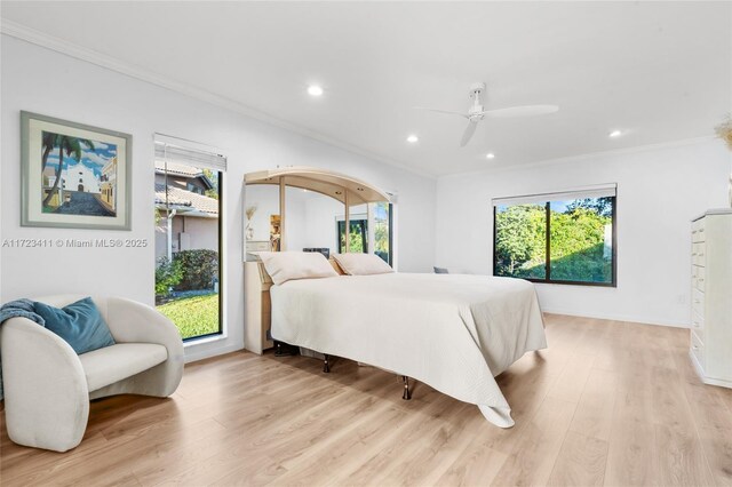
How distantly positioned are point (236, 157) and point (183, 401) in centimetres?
227

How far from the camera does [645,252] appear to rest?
4.55m

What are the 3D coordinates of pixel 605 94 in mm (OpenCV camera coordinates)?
(2223, -1384, 3025)

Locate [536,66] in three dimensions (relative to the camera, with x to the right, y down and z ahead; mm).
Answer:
(1356, -1401, 2586)

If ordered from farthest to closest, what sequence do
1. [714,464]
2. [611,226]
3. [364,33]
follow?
[611,226] > [364,33] > [714,464]

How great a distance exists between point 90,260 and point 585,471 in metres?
3.35

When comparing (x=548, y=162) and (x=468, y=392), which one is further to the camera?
(x=548, y=162)

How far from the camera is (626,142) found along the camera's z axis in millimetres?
4355

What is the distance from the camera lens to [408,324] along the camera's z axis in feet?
7.12

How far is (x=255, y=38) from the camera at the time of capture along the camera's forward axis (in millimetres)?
2297

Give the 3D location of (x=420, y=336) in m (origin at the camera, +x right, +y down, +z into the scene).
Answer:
(0.35, 0.60, 2.11)

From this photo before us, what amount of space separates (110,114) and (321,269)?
219cm

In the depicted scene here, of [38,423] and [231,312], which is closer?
[38,423]

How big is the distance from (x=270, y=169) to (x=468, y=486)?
317cm

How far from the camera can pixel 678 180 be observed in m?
4.36

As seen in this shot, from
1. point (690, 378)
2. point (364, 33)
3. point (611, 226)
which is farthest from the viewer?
point (611, 226)

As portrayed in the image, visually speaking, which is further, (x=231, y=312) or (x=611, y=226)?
(x=611, y=226)

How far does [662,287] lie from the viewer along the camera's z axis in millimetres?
4426

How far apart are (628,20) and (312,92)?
2367 millimetres

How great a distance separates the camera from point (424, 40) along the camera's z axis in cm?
228

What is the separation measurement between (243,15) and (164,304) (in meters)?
2.45

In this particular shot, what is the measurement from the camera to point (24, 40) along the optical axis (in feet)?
7.22

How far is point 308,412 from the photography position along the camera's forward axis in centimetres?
209
